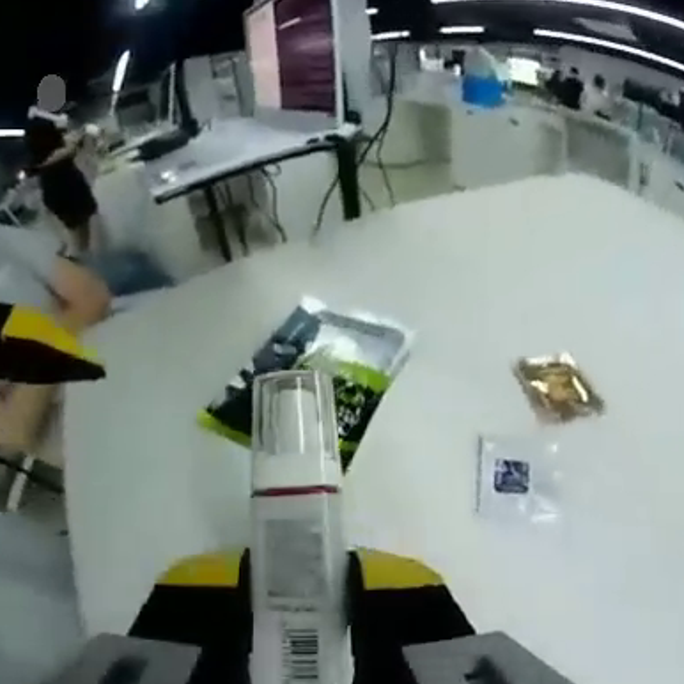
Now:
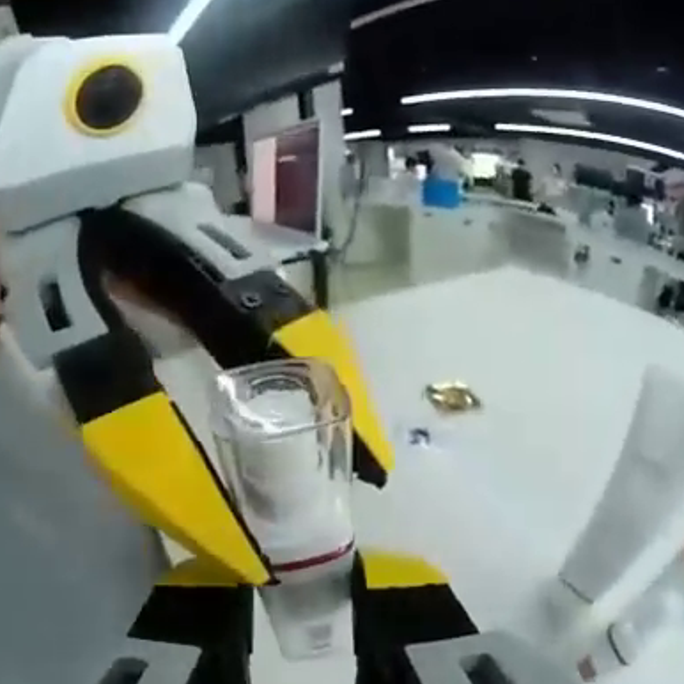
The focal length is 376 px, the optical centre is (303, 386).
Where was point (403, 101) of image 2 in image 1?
[433, 1]
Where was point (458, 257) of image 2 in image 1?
[503, 161]
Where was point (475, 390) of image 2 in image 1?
[586, 374]
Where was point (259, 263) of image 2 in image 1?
moved
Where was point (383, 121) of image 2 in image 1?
[412, 21]
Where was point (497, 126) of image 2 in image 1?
[535, 32]
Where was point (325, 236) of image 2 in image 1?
[350, 119]
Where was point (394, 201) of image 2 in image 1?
[431, 98]
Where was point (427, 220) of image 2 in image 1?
[469, 118]
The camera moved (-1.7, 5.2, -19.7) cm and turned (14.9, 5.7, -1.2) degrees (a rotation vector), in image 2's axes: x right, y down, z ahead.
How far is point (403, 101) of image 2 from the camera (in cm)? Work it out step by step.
Same point in image 1: (433, 1)
Lens distortion: too large to triangulate
Depth by eye ~ 373.2 cm
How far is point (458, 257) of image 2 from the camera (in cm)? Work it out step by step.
Same point in image 1: (503, 161)
Lens distortion: too large to triangulate
Depth by eye ~ 254.7 cm
